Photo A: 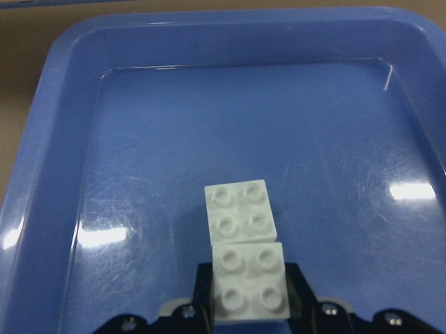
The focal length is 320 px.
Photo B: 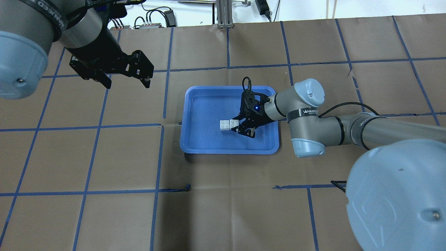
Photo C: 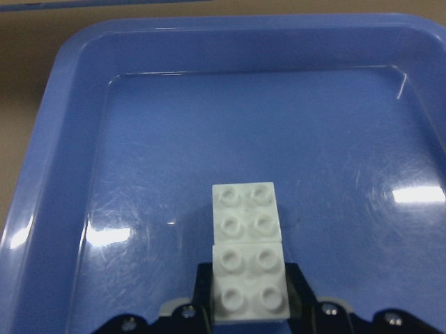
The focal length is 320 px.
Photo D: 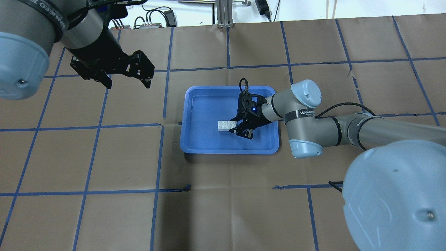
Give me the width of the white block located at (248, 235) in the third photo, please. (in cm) 3.2 centimeters
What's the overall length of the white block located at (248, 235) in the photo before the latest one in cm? 6.4 centimeters
